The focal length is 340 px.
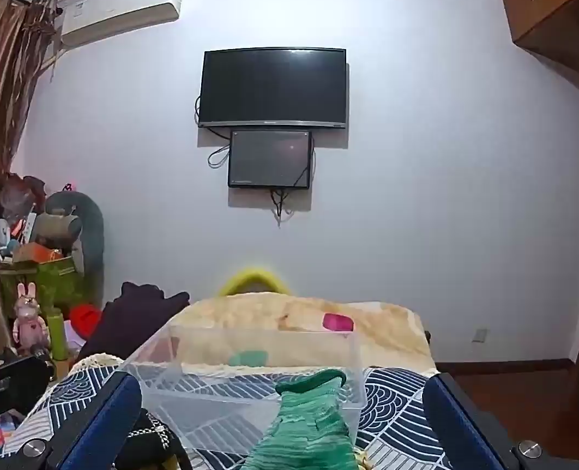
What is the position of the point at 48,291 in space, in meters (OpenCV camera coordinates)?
(-1.170, 0.230, 1.318)

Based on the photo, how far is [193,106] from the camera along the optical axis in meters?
1.65

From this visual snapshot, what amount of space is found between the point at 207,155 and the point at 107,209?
2.179 feet

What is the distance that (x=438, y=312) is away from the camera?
1658 millimetres

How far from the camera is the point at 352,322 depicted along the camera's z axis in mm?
886

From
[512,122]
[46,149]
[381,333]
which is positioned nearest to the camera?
[381,333]

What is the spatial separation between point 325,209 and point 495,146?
1027 millimetres

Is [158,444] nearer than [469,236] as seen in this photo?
Yes

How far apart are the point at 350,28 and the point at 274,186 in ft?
3.23

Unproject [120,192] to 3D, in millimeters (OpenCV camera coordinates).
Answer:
(-937, -262, 1714)

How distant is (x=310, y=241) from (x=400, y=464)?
56.60 inches

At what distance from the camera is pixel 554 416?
3.756 ft

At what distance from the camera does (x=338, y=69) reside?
5.007ft

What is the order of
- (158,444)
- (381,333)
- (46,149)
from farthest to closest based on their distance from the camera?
1. (46,149)
2. (381,333)
3. (158,444)

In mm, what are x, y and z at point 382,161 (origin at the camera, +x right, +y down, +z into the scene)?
(459, -376, 1614)

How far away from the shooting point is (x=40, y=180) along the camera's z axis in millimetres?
1604

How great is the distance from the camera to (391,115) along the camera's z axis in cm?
159.2

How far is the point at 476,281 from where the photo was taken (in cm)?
162.8

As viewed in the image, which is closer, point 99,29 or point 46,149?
point 99,29

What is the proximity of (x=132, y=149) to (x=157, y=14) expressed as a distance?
83.9 centimetres

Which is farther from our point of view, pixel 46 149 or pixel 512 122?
pixel 46 149

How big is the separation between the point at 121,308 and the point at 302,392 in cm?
78.3

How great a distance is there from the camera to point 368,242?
1653mm
